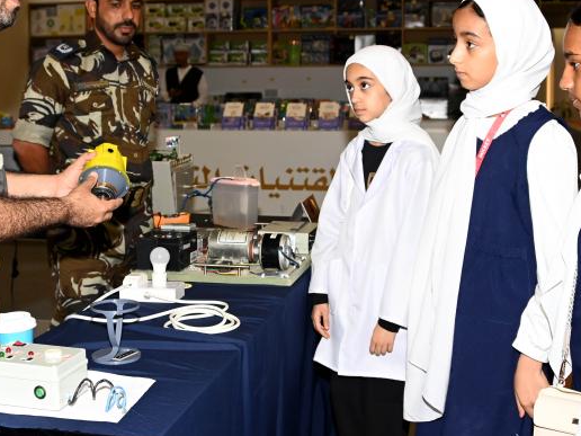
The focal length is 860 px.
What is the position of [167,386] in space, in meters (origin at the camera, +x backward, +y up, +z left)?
(-1.66, -0.33, 0.24)

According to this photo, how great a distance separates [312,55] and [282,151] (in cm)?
304

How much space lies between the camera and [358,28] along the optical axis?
28.9 feet

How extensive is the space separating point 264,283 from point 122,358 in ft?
2.55

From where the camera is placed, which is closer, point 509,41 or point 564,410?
point 564,410

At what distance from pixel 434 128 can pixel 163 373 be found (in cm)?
472

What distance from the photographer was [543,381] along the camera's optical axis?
184cm

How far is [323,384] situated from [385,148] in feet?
3.27

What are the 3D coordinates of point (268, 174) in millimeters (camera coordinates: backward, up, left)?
(-6310, 322, 161)

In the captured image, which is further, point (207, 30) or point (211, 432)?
point (207, 30)

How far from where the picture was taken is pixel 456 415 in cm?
210

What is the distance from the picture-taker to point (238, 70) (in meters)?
9.36

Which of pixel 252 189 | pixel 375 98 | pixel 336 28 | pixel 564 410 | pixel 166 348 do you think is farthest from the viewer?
pixel 336 28

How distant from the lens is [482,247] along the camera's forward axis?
207 cm

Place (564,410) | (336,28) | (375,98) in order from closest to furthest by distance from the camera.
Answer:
1. (564,410)
2. (375,98)
3. (336,28)

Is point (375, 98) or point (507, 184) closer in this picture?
point (507, 184)

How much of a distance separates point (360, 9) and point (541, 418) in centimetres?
766

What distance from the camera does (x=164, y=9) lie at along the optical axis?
9145 millimetres

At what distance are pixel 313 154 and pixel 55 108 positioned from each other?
3.10m

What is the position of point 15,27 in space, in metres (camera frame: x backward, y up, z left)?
(-8.62, 1.92, 2.78)

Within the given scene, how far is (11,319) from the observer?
170 cm

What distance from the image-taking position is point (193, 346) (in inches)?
75.2

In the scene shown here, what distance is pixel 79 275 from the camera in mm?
3261
